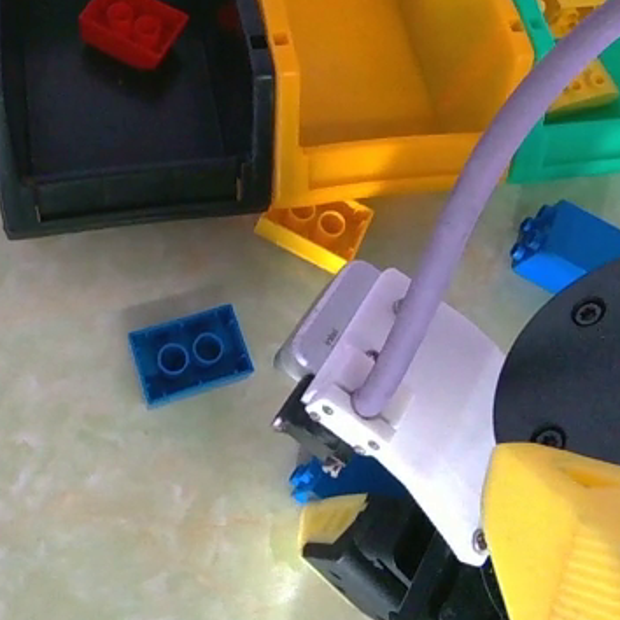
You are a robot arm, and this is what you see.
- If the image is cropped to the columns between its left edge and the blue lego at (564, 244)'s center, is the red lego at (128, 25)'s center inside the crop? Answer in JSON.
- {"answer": "yes"}
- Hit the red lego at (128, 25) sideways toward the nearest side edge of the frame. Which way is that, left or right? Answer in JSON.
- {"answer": "left"}
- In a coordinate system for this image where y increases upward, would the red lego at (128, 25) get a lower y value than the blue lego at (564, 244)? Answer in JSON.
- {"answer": "no"}
